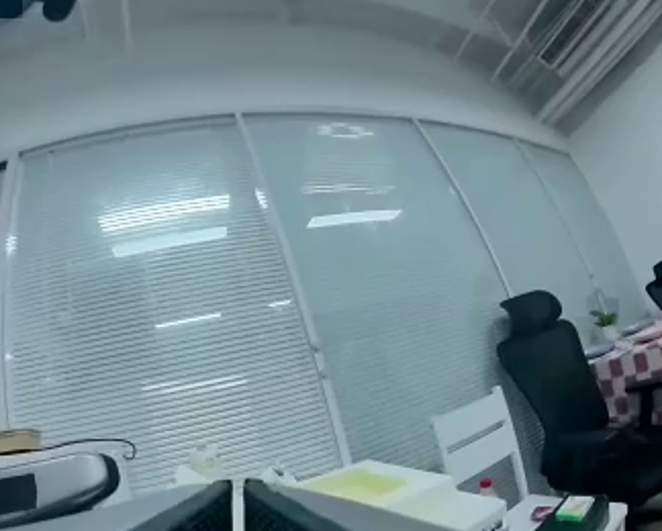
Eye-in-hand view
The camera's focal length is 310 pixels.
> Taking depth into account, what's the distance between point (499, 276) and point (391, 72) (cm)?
154.7
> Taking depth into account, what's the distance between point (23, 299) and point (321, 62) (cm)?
209.4
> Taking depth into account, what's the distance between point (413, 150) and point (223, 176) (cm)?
108.0
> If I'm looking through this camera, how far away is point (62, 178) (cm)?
99.6
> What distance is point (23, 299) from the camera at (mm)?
725
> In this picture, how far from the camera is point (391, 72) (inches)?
84.0
